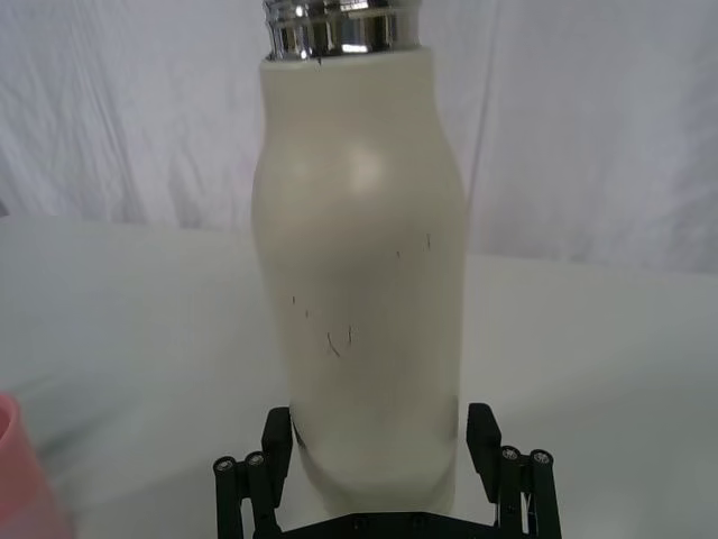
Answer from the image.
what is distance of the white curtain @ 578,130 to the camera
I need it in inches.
16.6 inches
